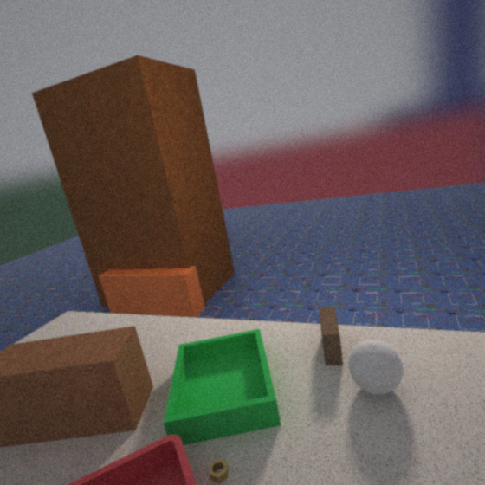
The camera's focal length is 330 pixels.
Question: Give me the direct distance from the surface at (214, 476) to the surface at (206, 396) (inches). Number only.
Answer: 4.2

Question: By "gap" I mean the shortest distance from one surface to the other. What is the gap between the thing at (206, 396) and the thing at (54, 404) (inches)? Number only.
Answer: 1.5

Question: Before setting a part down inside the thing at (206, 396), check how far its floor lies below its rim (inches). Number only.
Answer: 1.0

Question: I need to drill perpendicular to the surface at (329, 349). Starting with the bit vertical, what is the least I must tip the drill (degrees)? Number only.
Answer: 90

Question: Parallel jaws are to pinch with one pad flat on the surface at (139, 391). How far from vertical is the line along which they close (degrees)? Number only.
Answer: 90

